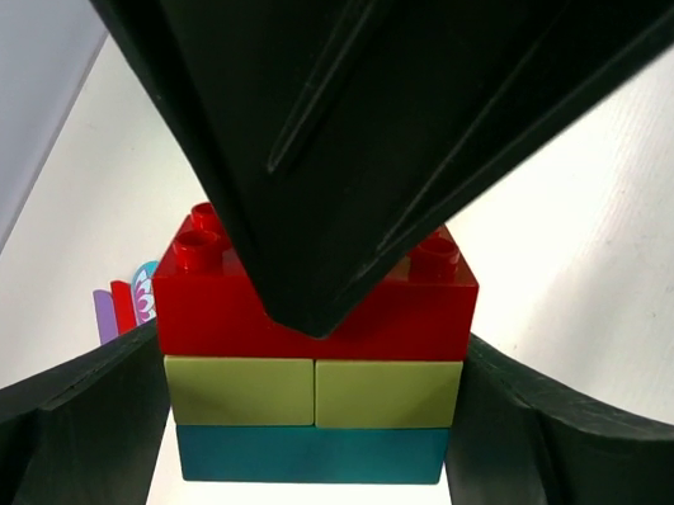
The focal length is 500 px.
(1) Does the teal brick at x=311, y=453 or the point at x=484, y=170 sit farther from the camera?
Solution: teal brick at x=311, y=453
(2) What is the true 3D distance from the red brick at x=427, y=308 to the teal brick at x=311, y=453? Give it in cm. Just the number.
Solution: 4.6
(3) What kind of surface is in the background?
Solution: It is a plain, pale whitish surface.
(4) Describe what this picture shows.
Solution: A stack of toy bricks sits between dark gripper fingers, with a large black pointed part in front of it and a few small colourful items behind on a pale surface.
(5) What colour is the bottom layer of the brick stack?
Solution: Teal
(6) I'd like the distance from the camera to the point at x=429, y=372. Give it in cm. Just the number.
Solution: 10.5
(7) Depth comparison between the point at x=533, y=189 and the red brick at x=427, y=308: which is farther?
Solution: point at x=533, y=189
